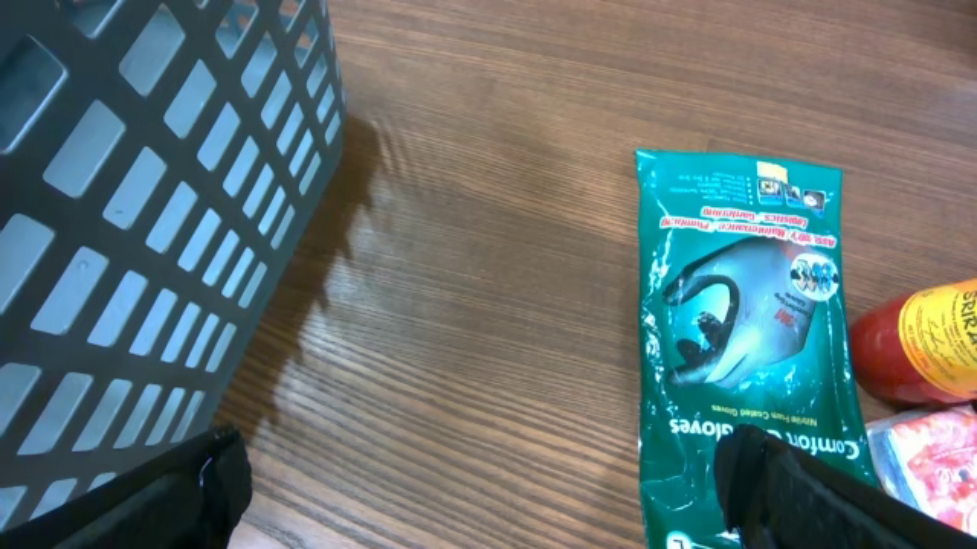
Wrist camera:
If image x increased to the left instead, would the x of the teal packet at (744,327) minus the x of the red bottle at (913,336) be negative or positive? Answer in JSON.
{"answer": "positive"}
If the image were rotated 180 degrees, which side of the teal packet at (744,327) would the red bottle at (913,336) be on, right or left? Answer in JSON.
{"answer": "left"}
